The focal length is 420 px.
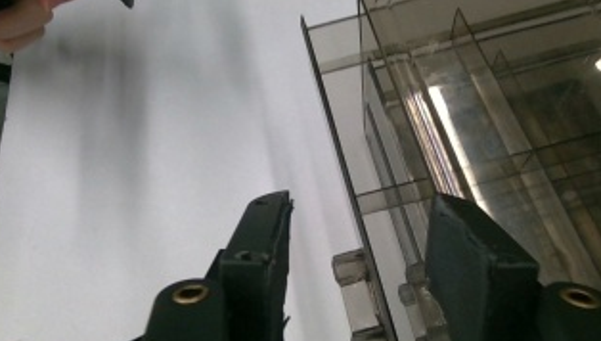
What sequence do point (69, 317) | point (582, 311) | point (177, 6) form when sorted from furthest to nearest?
point (177, 6) > point (69, 317) > point (582, 311)

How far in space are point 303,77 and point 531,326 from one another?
0.795 ft

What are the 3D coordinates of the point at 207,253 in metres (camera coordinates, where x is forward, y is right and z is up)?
(0.242, -0.054, -0.049)

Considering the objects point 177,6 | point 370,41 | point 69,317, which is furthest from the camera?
point 177,6

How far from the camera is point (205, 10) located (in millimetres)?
339

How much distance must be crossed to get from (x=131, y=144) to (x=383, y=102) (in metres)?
0.183

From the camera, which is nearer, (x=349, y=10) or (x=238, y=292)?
(x=238, y=292)

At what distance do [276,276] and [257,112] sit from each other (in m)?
0.218

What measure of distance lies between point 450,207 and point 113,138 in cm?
26.3

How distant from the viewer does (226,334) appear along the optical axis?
60 millimetres

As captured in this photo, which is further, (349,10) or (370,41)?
(349,10)

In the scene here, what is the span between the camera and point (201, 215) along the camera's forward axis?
0.255 meters

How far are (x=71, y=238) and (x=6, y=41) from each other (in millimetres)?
136

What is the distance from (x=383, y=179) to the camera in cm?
23.2

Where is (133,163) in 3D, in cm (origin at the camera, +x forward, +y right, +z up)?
(28.2, -11.1, 0.4)

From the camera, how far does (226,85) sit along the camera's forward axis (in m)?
0.300

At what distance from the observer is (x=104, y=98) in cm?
31.4

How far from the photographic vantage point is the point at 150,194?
26.8cm

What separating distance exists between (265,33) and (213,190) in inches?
5.13

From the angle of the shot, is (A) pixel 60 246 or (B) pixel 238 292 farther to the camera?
(A) pixel 60 246

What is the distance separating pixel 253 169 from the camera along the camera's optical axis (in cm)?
26.4

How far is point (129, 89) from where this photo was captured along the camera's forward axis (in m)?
0.314

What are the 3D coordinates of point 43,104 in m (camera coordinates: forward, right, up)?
(0.322, -0.193, 0.049)
